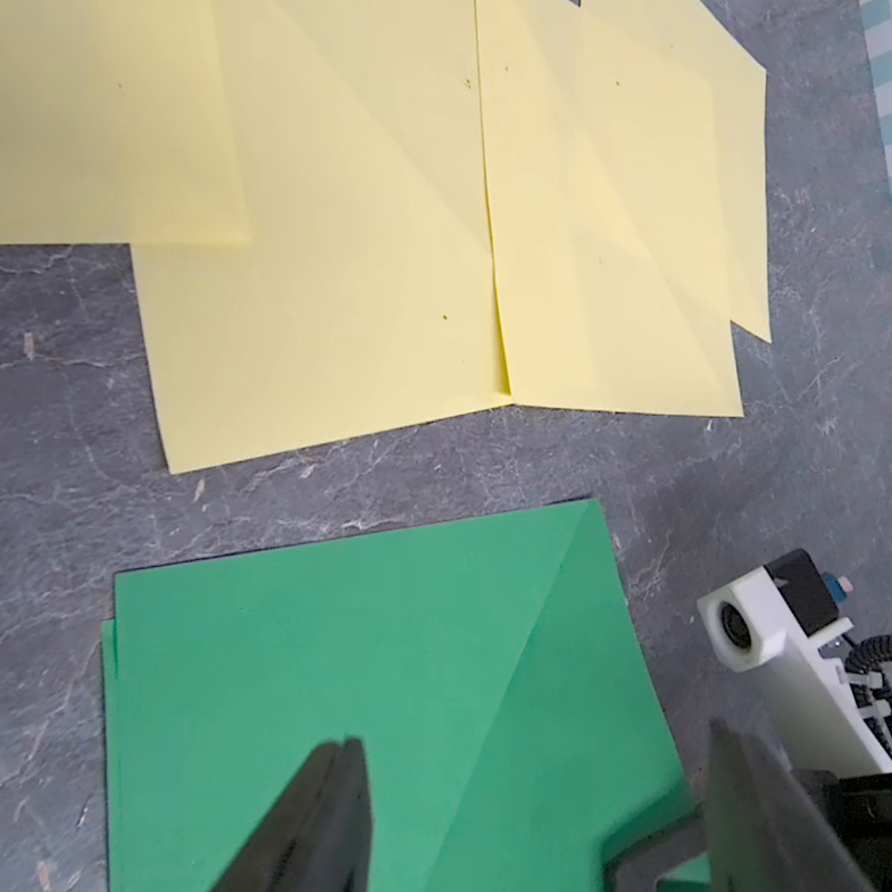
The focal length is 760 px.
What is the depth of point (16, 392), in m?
0.181
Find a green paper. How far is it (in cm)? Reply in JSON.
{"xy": [451, 642], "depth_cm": 26.0}
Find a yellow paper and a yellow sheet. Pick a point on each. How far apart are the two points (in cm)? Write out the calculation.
Yellow paper: at (323, 334), depth ≈ 24.4 cm
Yellow sheet: at (618, 343), depth ≈ 35.7 cm
Offset across the image ≈ 10.8 cm
Depth offset = 35.7 - 24.4 = 11.3 cm
Total distance = √(offset across the image² + depth offset²) = √(10.8² + 11.3²) = 15.6 cm
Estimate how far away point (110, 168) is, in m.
0.204
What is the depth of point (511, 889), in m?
0.262
